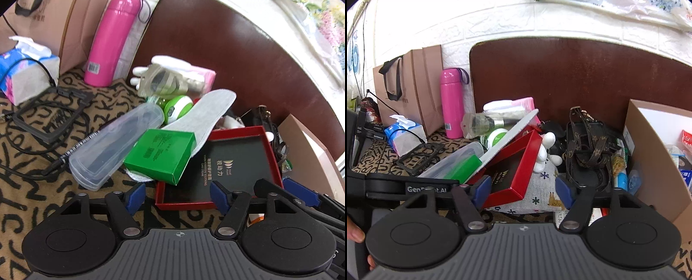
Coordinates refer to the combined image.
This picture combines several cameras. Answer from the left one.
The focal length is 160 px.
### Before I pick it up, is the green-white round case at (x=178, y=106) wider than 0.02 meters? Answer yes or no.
Yes

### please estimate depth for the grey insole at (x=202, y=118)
22.9 centimeters

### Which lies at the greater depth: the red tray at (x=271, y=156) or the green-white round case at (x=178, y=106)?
The green-white round case

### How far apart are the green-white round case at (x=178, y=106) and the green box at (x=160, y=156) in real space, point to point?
10.9 centimeters

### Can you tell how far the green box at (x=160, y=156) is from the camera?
16.2 centimeters

